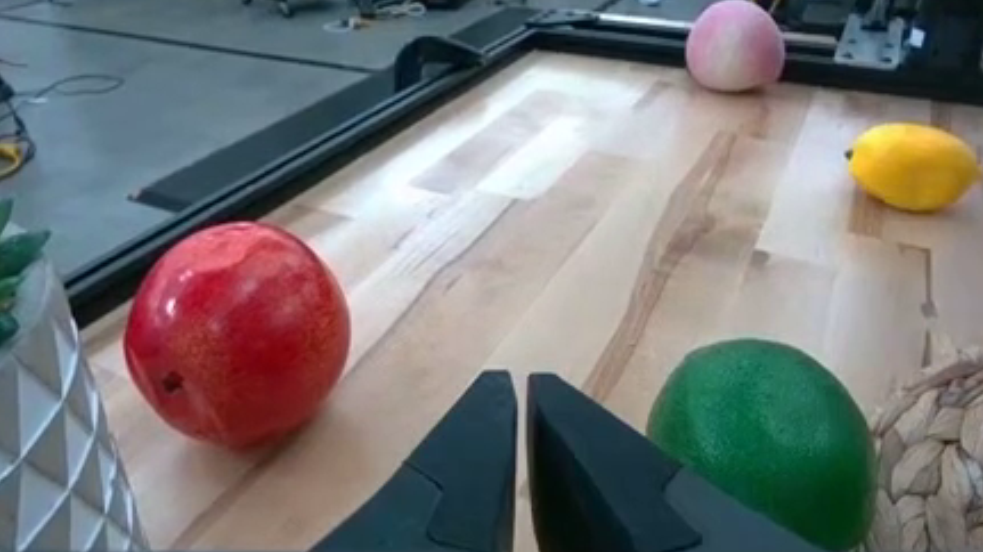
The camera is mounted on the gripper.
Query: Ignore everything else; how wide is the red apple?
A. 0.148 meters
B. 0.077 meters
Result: B.
